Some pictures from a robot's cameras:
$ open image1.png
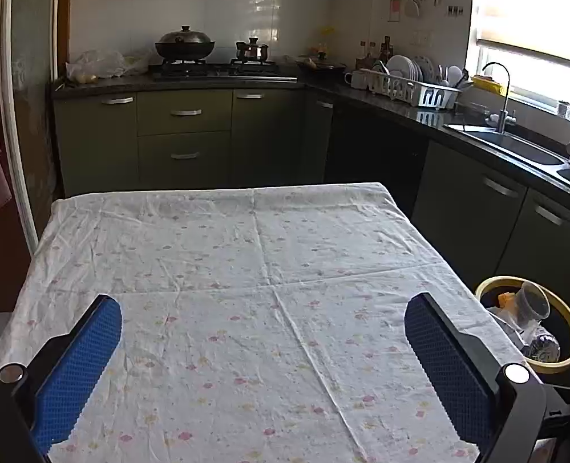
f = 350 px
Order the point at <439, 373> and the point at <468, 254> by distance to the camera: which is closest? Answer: the point at <439, 373>
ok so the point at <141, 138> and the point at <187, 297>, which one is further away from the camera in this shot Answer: the point at <141, 138>
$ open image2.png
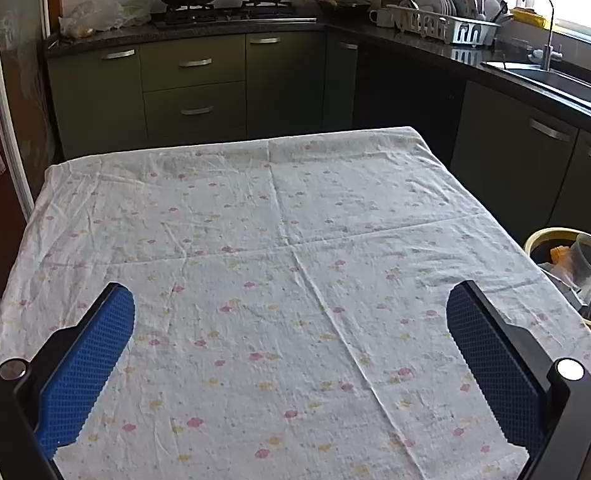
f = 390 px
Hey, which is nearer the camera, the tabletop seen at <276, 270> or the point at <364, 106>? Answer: the tabletop seen at <276, 270>
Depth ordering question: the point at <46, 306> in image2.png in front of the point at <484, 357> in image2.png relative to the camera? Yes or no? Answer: no
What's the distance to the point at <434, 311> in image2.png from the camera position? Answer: 13.9 in
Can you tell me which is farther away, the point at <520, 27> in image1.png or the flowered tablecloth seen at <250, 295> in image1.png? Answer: the point at <520, 27> in image1.png
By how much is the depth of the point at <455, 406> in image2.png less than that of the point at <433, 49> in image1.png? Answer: 49.3 in
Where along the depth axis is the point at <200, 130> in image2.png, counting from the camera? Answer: 64.7 in
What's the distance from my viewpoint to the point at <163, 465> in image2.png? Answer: 8.9 in
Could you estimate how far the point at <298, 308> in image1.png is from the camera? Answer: 15.8 in
